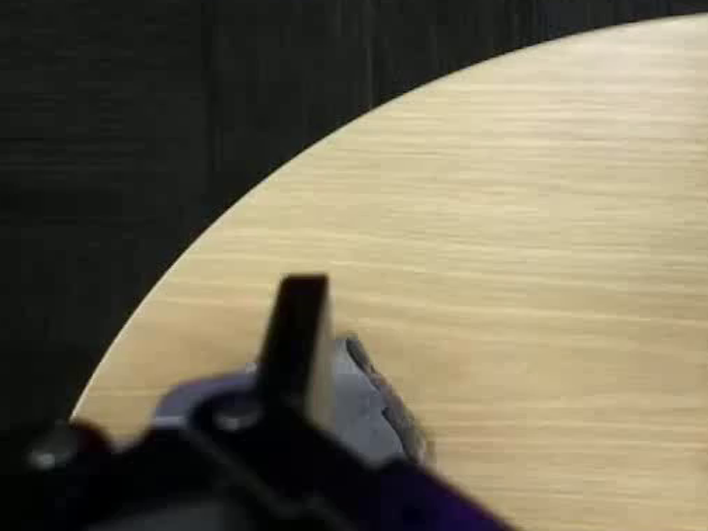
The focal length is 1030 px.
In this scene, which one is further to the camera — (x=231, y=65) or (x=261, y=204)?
(x=231, y=65)

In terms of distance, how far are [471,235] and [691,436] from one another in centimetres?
15.3

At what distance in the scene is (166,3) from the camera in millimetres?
1390

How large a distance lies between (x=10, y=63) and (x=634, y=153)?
3.859 ft

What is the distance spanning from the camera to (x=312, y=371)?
0.429ft

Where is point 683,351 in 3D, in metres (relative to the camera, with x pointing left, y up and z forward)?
(-0.168, -0.044, 0.520)

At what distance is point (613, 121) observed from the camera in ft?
1.676

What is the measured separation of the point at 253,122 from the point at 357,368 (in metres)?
0.864

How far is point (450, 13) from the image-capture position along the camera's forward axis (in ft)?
4.174

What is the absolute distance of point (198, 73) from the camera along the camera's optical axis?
54.76 inches

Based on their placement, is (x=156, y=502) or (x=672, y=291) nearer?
(x=156, y=502)

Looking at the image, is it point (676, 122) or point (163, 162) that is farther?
point (163, 162)

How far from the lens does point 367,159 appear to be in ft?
1.819

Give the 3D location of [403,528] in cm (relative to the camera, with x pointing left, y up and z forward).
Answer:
(-0.4, -2.3, 9.1)

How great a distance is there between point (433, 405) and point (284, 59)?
2.855 ft

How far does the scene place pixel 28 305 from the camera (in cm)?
153.3

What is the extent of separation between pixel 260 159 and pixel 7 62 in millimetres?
405

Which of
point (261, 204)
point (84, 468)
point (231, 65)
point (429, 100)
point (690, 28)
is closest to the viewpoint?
point (84, 468)

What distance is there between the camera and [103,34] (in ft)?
4.680

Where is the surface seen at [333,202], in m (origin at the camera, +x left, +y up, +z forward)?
(0.011, 0.035, 0.564)

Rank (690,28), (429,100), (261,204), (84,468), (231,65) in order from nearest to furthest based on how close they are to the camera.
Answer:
1. (84,468)
2. (690,28)
3. (429,100)
4. (261,204)
5. (231,65)

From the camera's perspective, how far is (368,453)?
55.3 cm

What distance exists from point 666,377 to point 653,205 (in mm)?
89
